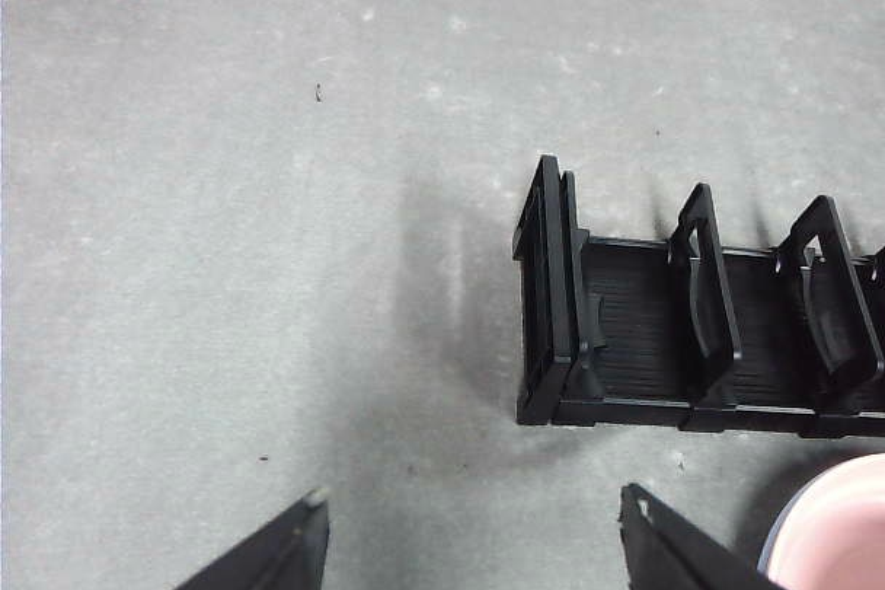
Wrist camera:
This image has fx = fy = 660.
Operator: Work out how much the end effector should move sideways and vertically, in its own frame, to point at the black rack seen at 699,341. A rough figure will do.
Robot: right 12cm, down 5cm
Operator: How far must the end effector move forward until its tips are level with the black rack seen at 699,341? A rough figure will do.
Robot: 23cm
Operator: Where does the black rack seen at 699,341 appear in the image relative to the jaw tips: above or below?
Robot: above
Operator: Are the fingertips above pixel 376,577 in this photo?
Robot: yes
